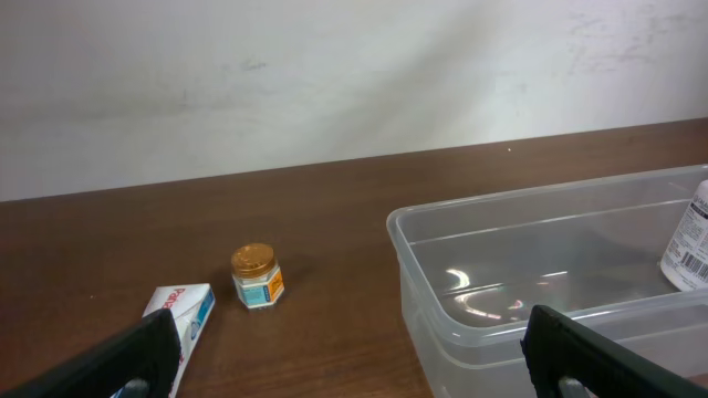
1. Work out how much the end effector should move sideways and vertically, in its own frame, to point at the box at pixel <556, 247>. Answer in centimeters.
18.6 right and 11.2 down
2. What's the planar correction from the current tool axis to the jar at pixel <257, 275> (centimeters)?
8.7 left and 12.8 down
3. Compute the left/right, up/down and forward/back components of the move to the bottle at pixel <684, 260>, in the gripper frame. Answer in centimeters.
29.6 right, 11.8 down and 19.3 forward
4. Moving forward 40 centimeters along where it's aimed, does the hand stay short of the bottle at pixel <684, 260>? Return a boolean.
false
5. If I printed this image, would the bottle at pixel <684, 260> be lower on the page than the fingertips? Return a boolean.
false
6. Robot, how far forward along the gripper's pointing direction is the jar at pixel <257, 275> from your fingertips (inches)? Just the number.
7.3
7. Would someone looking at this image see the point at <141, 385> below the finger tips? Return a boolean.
true
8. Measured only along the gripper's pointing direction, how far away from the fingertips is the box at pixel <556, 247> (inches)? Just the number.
8.1
